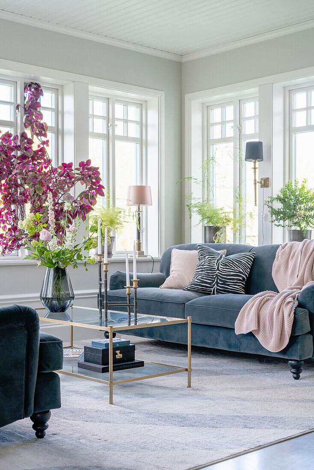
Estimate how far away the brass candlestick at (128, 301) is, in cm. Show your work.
Edge pixels: (128, 285), (128, 318)
True size ≈ 20.3 cm
Apparent size = 318 − 285 = 33 px
Focal length ≈ 560 px
Depth = focal length × true size / apparent size = 560 × 20.3 / 33 = 344.5 cm
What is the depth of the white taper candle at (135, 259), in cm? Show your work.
Edge pixels: (135, 243), (134, 279)
True size ≈ 22.3 cm
Apparent size = √((135 − 134)² + (279 − 243)²) = 36 px
Depth = focal length × true size / apparent size = 560 × 22.3 / 36 = 346.9 cm
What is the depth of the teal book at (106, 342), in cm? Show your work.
Edge pixels: (91, 344), (130, 340)
True size ≈ 23.8 cm
Apparent size = √((130 − 91)² + (344 − 340)²) = 39 px
Depth = focal length × true size / apparent size = 560 × 23.8 / 39 = 341.7 cm
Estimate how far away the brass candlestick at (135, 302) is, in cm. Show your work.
Edge pixels: (135, 279), (135, 321)
True size ≈ 26.5 cm
Apparent size = 321 − 279 = 42 px
Depth = focal length × true size / apparent size = 560 × 26.5 / 42 = 353.3 cm
